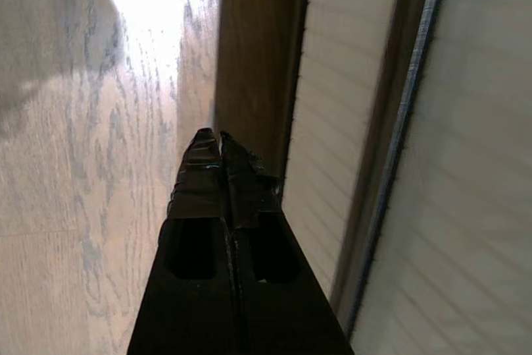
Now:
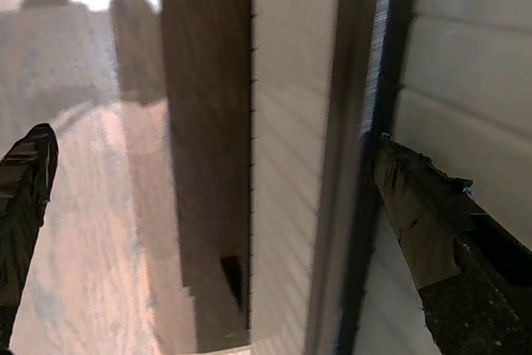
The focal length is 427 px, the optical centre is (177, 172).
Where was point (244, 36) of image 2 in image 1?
[280, 44]
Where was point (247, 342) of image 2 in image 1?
hidden
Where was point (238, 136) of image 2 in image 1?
[266, 124]
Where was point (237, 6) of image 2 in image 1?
[277, 20]
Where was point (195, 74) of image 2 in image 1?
[239, 71]
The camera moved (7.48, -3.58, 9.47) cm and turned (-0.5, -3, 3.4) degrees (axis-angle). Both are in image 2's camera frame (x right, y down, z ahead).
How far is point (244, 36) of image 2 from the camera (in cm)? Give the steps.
Match in image 1: (280, 44)
Lens distortion: small
Without the rotation = (280, 44) rotated by (0.5, 3, -3.4) degrees = (296, 31)
Shift in x = 296 - 244 = 52 px
Pixels from centre = 296 - 177 = 119 px
Depth = (focal length × move right - pixels from centre × move ahead) / shift = (427 × 7.48 - 119 × 9.47) / 52 = (3193.96 - 1126.93) / 52 = 2067.03 / 52 = 39.8 cm
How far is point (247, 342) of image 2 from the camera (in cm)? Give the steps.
Match in image 1: hidden, so can't triangulate
Depth by eye ≈ 57.6 cm
